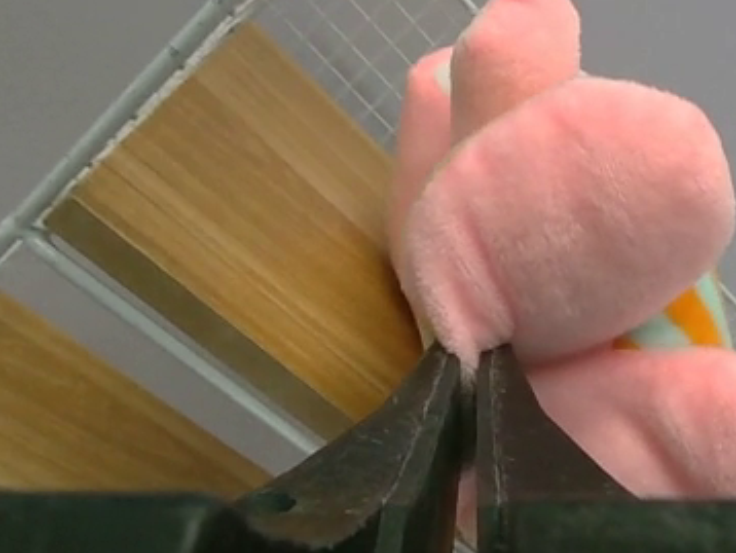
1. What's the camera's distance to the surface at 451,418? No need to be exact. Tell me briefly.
0.11 meters from the camera.
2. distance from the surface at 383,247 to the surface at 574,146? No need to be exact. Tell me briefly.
Approximately 0.13 meters.
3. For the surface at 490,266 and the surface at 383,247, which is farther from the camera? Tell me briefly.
The surface at 383,247 lies farther out.
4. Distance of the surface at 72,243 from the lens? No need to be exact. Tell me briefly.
Around 0.16 meters.
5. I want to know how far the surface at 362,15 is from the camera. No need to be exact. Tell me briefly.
I'd say 0.34 meters.
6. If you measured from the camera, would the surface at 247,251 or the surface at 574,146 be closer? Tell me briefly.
It looks like the surface at 574,146 is nearer.
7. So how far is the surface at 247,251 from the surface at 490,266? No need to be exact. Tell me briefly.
Around 0.08 meters, point to point.
